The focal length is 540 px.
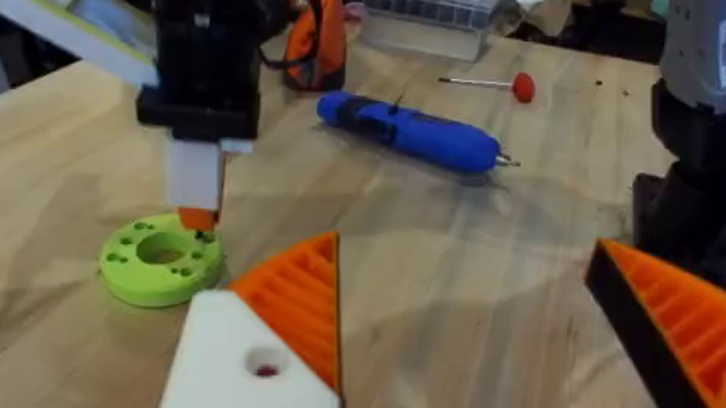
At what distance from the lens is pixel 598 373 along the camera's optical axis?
0.364 metres

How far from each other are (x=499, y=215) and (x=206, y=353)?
0.411m

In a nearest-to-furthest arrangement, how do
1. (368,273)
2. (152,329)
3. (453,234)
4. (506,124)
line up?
(152,329) < (368,273) < (453,234) < (506,124)

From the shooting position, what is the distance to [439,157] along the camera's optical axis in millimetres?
552

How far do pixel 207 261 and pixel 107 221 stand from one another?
0.404 feet

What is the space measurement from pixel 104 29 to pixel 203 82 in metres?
0.063

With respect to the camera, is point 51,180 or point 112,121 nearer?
point 51,180

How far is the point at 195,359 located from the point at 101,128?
52.6 centimetres

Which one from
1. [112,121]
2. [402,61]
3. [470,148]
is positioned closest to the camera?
[470,148]

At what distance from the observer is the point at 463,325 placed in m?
0.389

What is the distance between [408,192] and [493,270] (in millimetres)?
122

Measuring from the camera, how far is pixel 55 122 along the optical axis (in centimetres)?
58.0

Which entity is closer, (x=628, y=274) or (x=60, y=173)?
(x=628, y=274)

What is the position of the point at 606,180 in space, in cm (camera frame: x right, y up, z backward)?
(25.0, 2.3, -57.4)

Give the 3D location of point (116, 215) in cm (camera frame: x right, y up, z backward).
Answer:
(-21.2, -1.0, -45.7)

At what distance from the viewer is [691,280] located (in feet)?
0.565

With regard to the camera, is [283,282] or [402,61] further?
[402,61]

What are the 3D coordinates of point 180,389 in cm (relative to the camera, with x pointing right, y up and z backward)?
(-4.1, -4.2, -11.9)

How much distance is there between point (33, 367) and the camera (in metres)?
0.326

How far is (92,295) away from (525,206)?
15.03 inches

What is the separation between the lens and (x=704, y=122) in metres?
0.387

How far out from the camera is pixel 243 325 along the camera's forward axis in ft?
0.459

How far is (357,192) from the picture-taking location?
0.517 m
